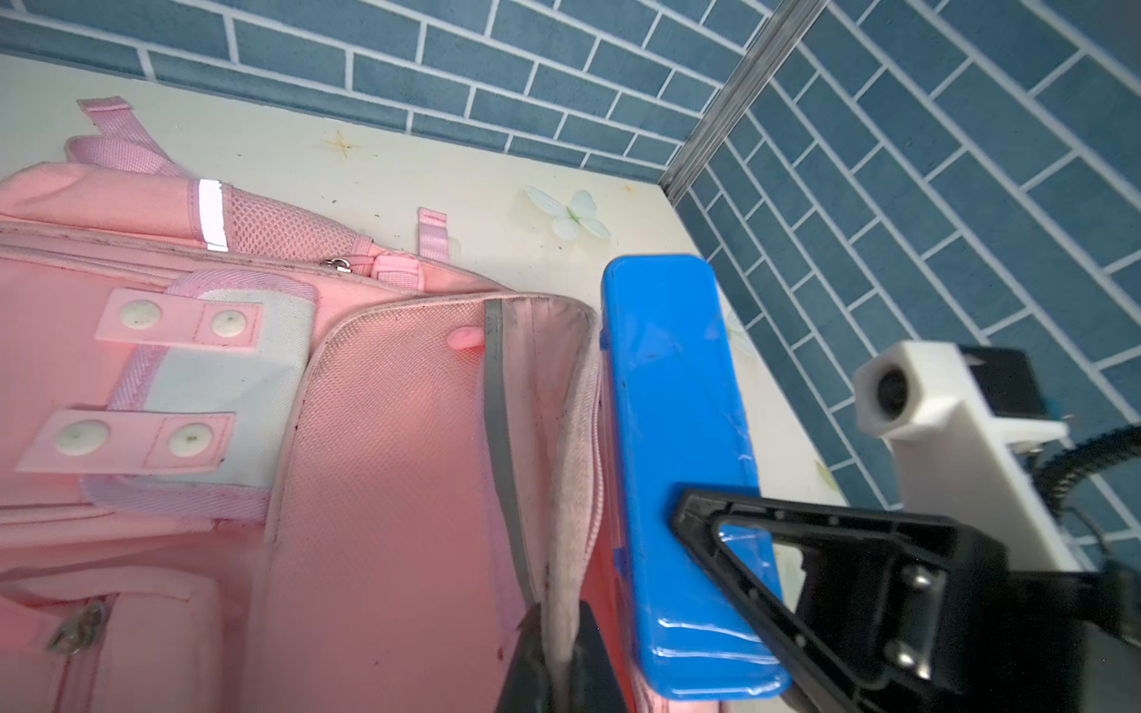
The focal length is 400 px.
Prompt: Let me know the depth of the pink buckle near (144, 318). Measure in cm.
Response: 20

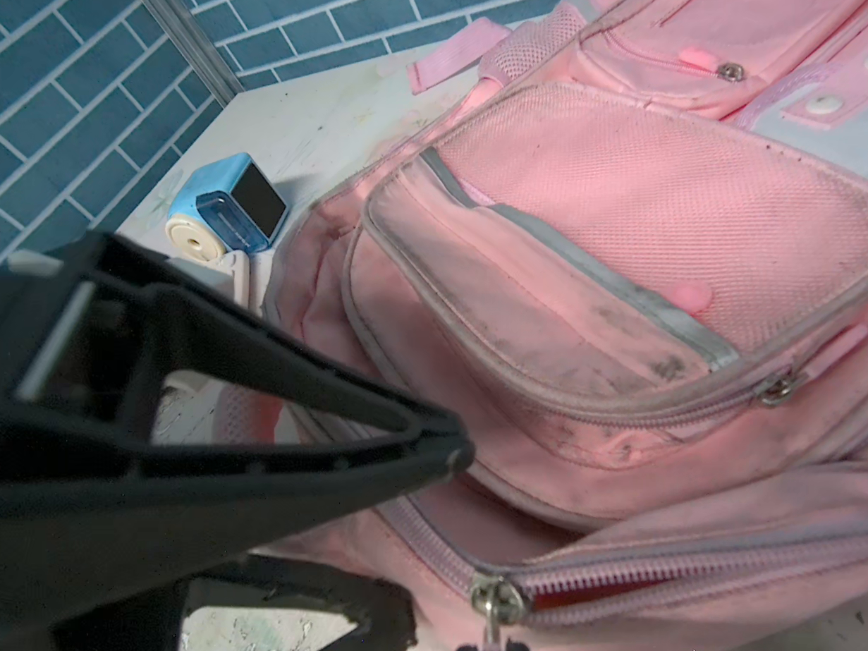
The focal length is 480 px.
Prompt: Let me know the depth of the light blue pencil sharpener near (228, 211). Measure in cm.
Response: 39

